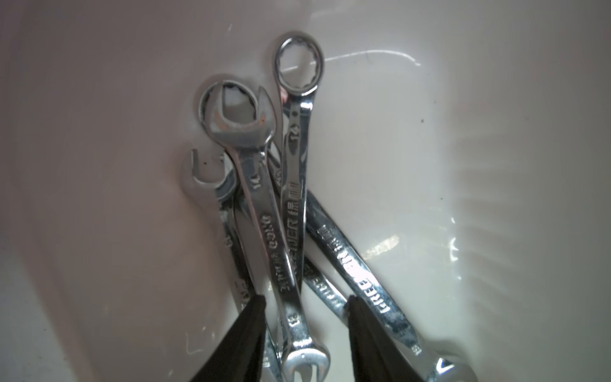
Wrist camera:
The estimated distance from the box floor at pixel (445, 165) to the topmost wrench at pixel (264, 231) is 10 centimeters.
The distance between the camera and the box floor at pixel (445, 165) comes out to 12 centimeters.
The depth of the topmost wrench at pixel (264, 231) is 11 centimeters.
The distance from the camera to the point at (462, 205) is 12 centimeters.
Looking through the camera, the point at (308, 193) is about 11 centimeters away.
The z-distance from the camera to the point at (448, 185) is 12 centimeters.
